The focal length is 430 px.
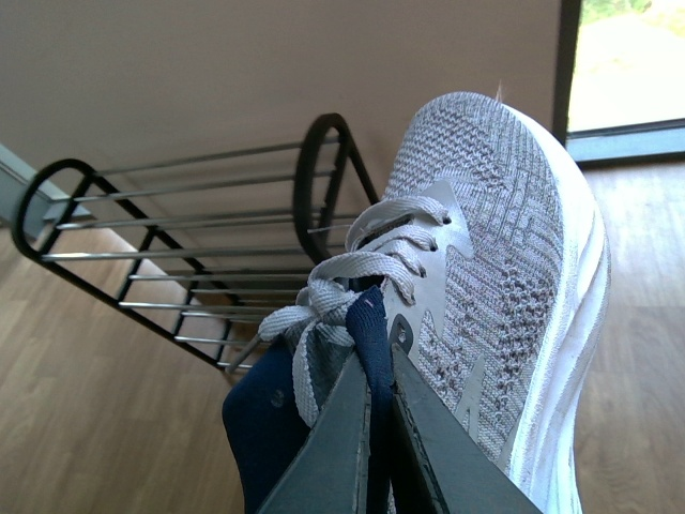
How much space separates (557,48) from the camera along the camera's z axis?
1.409 feet

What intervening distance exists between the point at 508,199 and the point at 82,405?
4.085ft

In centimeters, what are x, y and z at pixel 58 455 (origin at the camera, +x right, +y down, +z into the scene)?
(-69.2, 47.1, 102.8)

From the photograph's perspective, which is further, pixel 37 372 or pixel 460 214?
pixel 37 372

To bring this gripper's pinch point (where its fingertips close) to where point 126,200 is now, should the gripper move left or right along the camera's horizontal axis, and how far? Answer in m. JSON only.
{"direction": "left", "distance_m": 0.372}

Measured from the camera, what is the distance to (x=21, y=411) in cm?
113.9

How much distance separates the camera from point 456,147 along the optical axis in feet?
0.618

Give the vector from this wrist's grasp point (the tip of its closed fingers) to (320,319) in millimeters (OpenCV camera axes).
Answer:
(-14, -7, 13)

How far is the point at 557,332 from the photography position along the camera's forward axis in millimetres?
132

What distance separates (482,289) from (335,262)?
0.176ft

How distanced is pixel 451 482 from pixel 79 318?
57.70 inches

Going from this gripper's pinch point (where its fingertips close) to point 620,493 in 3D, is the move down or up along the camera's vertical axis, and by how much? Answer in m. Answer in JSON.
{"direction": "down", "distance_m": 0.336}

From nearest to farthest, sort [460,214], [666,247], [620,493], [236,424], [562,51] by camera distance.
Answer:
[236,424]
[460,214]
[562,51]
[620,493]
[666,247]

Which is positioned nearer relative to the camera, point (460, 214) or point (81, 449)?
point (460, 214)

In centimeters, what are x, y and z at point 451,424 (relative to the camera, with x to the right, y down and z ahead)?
(1.8, 2.8, 7.2)

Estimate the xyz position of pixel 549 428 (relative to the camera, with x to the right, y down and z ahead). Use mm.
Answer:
(62, 50, 128)

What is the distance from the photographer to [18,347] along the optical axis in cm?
128.8

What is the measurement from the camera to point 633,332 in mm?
784

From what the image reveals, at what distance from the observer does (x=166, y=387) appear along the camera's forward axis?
40.79 inches

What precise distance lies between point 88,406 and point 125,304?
53.2 centimetres

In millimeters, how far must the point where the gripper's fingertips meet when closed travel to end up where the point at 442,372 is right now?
36

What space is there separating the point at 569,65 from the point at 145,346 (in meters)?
1.113

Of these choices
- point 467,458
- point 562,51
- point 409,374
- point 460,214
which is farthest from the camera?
point 562,51

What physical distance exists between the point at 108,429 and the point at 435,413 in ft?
3.853

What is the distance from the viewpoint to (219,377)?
1.005 metres

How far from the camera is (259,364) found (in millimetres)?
124
